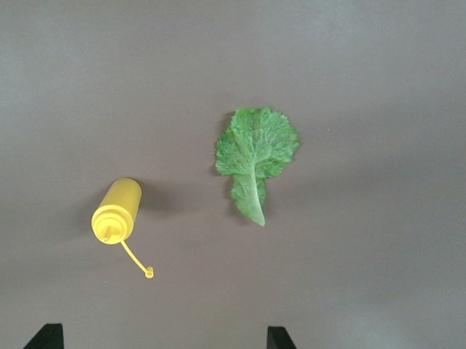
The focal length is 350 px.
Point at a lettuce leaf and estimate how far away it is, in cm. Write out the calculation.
Position in the image: (259, 141)
Opposite edges: (234, 199), (272, 110)
Span in pixels = √((272 - 234)² + (199 - 110)²) = 97 px
True span ≈ 14.1 cm
Depth = focal length · true span / span in pixels = 350 · 14.1 / 97 = 50.9 cm
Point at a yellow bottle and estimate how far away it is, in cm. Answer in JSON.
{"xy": [116, 213], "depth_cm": 38.8}
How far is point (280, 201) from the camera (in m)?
0.550
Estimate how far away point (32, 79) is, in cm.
46.7
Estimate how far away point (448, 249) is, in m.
0.598
